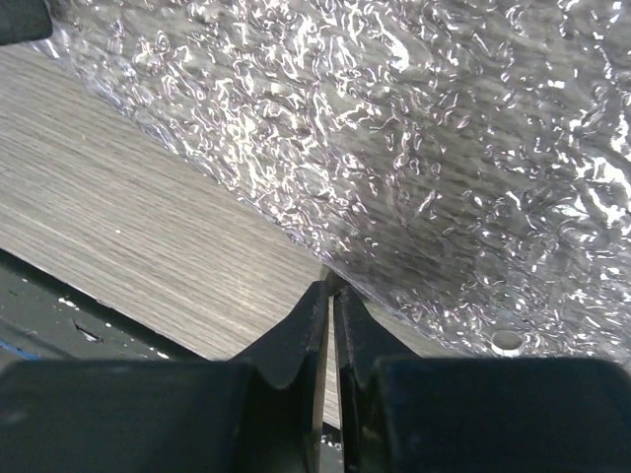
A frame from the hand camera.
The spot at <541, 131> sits 10.2 centimeters from the camera.
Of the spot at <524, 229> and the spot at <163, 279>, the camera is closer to the spot at <524, 229>.
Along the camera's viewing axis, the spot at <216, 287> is 17.4 centimeters out.
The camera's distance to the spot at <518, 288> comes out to 12.0 centimeters.
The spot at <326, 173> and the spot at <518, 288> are 6.6 centimeters apart.
